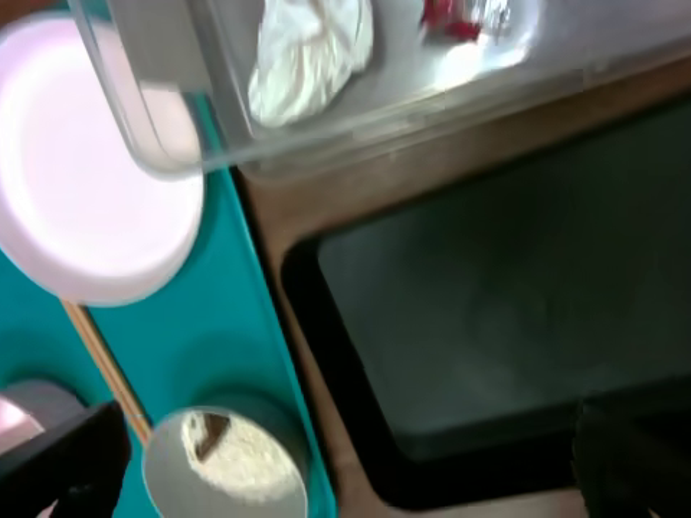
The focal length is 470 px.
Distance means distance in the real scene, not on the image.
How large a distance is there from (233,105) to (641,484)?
0.887ft

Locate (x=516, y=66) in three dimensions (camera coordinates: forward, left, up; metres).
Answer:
(0.247, -0.091, 0.102)

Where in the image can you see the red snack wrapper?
(458, 17)

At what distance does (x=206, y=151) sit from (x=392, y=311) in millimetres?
152

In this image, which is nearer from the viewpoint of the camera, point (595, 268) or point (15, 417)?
point (595, 268)

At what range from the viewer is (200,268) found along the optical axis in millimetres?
326

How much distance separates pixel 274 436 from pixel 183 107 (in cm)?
21.4

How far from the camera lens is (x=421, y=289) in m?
0.291

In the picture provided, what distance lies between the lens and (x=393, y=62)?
259 mm

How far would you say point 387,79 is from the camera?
26.2cm

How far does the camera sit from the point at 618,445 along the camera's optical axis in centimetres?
8.0

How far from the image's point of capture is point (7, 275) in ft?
1.213

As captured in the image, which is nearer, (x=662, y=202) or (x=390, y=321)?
(x=662, y=202)

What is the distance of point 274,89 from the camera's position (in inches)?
9.44

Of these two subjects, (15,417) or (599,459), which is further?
(15,417)

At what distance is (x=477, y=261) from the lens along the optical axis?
0.279 meters

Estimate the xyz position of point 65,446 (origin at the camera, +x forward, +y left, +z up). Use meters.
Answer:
(0.075, 0.045, -0.030)

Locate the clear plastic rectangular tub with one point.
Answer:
[367,123]
